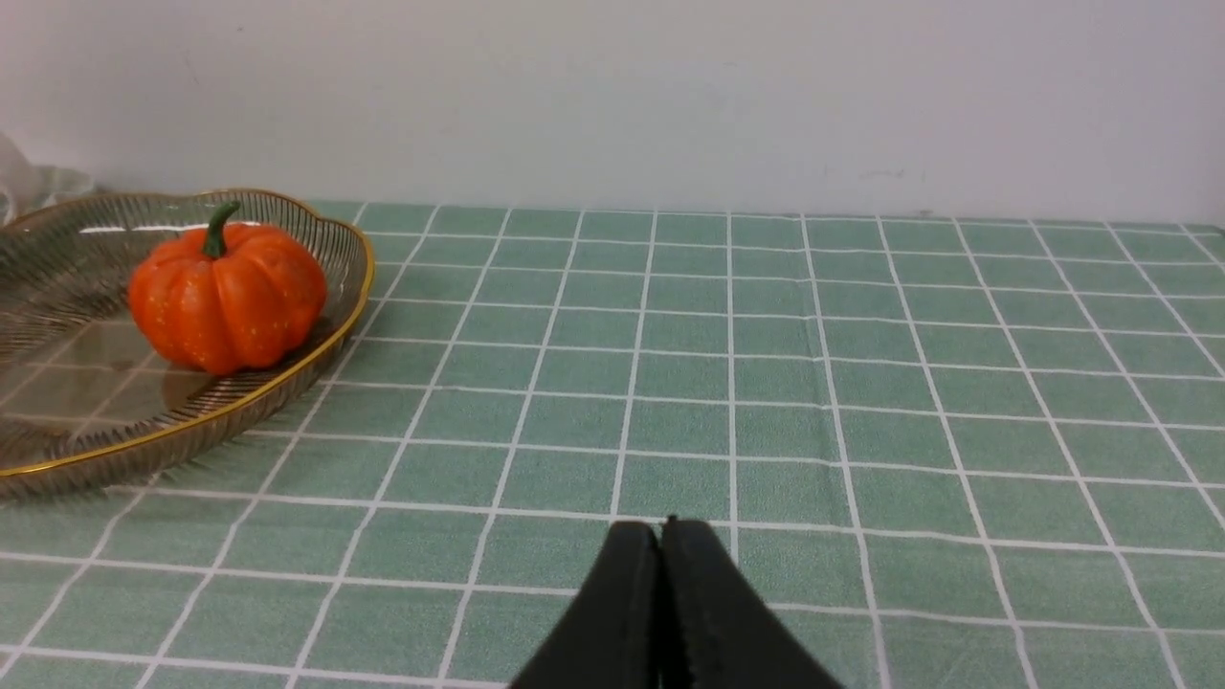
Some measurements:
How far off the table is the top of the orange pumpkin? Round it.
Its top is 2 inches up.
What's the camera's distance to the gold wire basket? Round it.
Looks like 16 inches.
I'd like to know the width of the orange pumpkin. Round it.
Around 3 inches across.
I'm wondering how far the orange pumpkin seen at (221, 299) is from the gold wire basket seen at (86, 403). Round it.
Somewhere around 3 inches.
